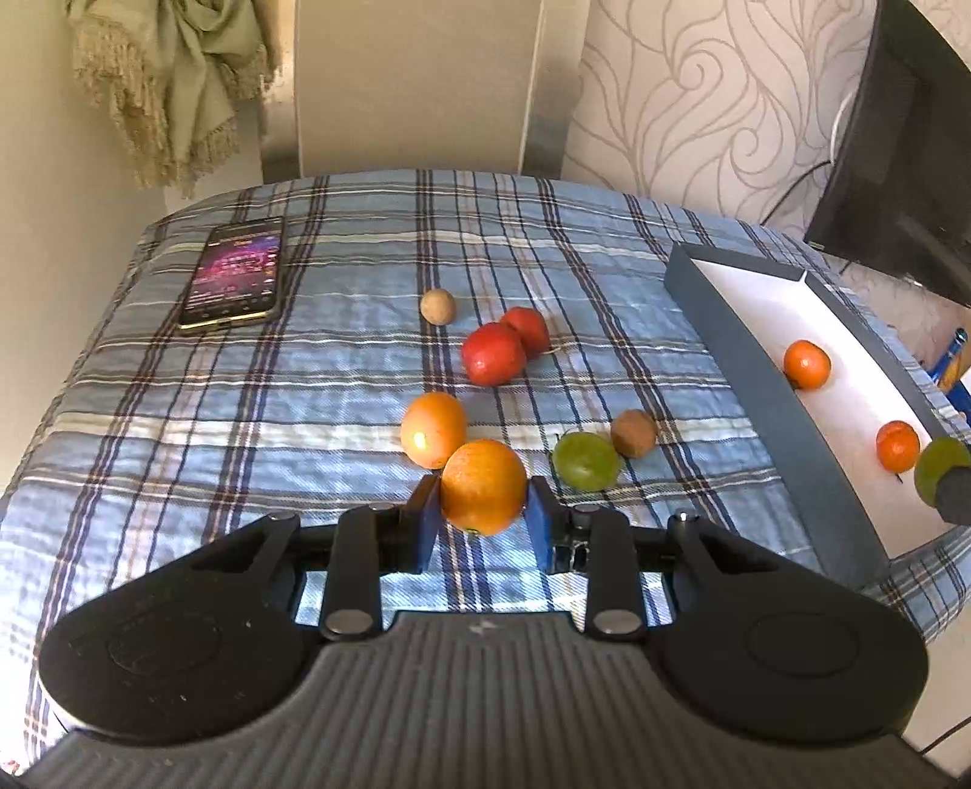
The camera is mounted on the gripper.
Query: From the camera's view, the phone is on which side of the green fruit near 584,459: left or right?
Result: left
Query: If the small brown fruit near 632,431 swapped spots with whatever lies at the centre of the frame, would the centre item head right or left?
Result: right
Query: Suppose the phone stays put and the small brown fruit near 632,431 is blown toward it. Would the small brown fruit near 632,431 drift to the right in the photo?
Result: no
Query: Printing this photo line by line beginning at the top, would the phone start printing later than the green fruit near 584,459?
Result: no
